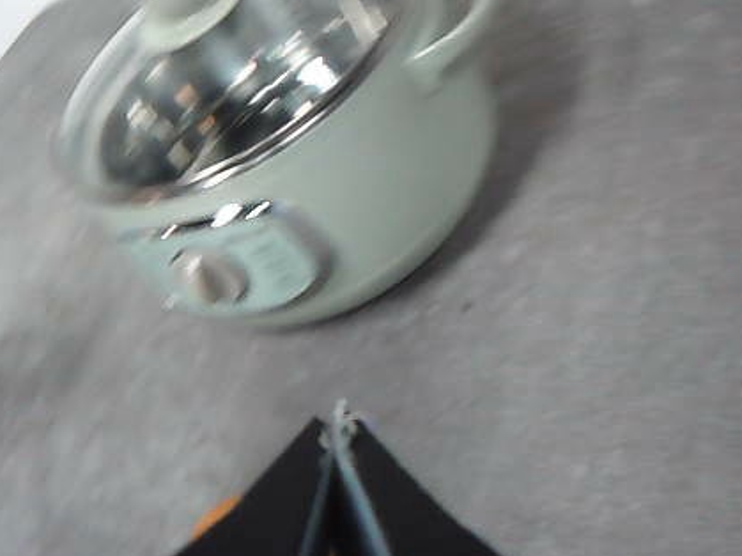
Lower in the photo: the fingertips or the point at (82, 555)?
the point at (82, 555)
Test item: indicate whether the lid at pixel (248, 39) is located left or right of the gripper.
left
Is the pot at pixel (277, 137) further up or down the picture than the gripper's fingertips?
up
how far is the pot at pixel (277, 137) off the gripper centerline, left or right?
left 3.2 cm
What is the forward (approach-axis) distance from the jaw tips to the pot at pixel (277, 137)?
27.0 cm
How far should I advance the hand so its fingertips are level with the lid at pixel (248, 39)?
43.5 cm
